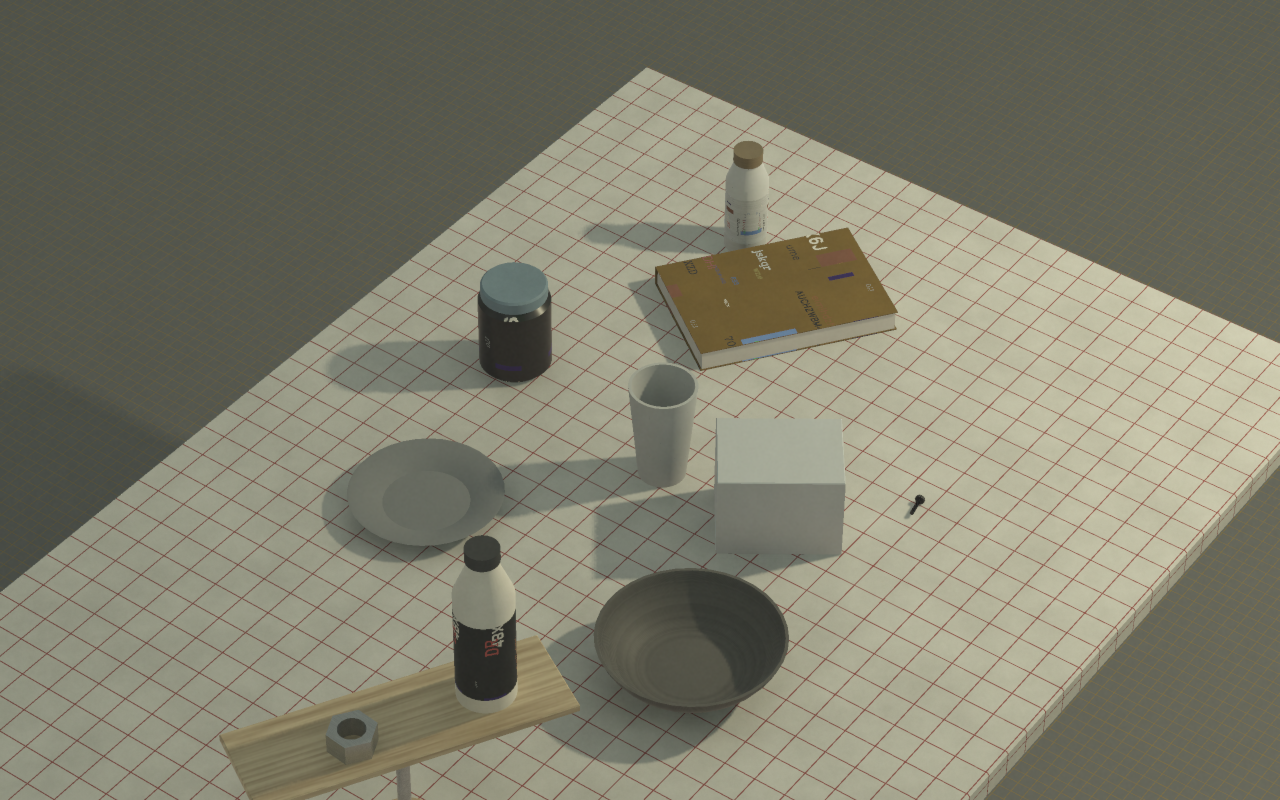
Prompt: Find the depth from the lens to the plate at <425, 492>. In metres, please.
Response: 3.44

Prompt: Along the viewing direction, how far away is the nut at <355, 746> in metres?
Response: 2.99

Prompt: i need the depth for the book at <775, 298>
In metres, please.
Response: 3.63

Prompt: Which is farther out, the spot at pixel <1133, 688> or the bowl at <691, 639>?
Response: spot at pixel <1133, 688>

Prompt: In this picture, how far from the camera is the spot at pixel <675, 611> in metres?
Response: 3.31

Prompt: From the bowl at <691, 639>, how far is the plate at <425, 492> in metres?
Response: 0.32

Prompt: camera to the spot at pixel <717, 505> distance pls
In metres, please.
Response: 3.35

